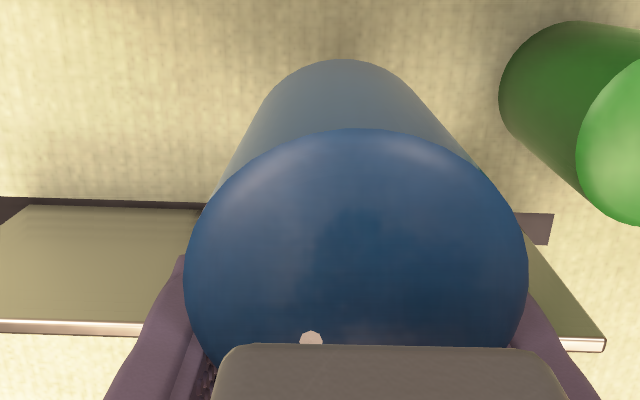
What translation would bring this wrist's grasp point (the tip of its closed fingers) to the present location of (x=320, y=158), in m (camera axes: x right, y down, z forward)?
(-0.006, -0.014, -0.090)

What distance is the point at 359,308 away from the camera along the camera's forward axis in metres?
0.088

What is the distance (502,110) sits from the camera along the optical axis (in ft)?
0.773

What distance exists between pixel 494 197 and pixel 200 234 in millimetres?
48

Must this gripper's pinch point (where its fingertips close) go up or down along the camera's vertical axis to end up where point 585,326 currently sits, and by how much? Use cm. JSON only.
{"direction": "down", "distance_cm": 3.7}

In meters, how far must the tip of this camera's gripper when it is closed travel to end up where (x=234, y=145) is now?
0.101

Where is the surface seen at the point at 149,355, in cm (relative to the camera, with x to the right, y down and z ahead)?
(-3.1, 2.8, 9.5)

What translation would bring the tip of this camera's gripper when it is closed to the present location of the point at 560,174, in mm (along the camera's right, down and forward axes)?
(81, -17, 20)

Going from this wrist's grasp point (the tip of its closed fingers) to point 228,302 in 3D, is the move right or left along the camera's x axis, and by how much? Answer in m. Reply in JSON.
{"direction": "left", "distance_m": 0.022}

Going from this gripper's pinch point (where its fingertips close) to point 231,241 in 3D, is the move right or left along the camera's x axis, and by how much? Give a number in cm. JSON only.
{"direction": "left", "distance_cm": 2.1}

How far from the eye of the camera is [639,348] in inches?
11.51

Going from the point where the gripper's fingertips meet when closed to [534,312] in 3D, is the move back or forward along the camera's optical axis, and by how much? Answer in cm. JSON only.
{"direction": "back", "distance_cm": 5.9}

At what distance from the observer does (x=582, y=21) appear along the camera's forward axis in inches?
8.66

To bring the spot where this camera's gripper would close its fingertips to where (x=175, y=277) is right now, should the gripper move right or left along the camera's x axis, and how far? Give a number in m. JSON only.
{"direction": "left", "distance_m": 0.040}

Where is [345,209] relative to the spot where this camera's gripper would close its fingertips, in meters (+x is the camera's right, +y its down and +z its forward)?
(-0.002, -0.006, -0.087)

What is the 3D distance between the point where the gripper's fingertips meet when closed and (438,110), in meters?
0.101

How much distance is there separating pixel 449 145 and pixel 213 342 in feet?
0.173

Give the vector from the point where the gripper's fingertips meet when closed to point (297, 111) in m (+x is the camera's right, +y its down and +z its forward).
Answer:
(-0.011, -0.025, -0.070)

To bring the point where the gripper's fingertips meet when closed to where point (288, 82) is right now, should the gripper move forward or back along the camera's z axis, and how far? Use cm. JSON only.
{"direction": "back", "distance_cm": 2.5}

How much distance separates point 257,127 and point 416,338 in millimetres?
53
